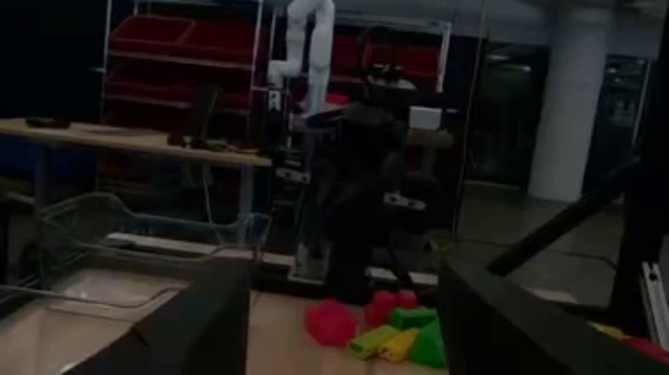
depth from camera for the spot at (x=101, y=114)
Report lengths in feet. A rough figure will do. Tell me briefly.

I'd estimate 11 ft.

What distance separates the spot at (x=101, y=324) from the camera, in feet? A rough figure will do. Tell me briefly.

The camera is 2 ft from the spot at (x=101, y=324).

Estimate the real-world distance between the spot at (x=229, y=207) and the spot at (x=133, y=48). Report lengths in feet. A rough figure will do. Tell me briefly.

I'd say 4 ft.

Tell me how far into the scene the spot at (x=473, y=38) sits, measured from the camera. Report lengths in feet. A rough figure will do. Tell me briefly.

15 ft from the camera.

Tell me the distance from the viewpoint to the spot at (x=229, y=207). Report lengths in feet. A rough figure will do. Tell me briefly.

Approximately 11 ft.

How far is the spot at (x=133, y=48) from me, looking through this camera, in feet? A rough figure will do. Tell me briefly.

11 ft or so.

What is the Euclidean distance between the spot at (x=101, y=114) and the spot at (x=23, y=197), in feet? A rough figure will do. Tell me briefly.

About 2 ft apart.

